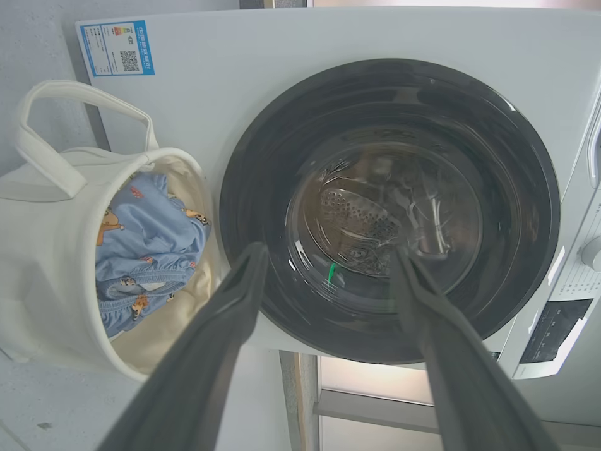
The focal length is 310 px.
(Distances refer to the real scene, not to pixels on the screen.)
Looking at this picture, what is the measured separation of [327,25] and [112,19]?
0.302m

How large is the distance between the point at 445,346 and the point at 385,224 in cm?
46.9

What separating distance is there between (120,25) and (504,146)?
544 millimetres

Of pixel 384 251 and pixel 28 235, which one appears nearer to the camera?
pixel 28 235

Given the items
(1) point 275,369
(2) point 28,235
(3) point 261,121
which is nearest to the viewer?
(2) point 28,235

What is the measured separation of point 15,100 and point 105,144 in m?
0.142

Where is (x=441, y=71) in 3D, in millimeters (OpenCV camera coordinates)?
(170, -186, 354)

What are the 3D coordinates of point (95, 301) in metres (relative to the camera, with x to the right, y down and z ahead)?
(-0.202, 0.075, 0.330)

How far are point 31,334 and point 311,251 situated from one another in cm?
39.2

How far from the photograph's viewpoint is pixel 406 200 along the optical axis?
1.612 feet

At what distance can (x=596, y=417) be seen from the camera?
135.0 centimetres

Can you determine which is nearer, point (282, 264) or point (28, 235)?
point (28, 235)

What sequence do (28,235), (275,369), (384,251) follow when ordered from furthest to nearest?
(275,369)
(384,251)
(28,235)

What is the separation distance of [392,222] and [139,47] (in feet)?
1.523

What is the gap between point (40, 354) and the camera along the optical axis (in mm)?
431

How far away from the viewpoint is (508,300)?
17.68 inches

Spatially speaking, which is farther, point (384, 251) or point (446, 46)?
point (384, 251)

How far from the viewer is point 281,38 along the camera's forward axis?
403 millimetres

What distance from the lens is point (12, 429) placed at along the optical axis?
471 millimetres

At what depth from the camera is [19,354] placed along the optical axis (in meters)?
0.446

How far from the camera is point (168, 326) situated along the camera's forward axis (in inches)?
21.21

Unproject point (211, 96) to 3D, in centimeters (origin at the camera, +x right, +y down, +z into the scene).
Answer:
(-12.8, -18.6, 46.2)

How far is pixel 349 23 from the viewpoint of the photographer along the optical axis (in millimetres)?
376
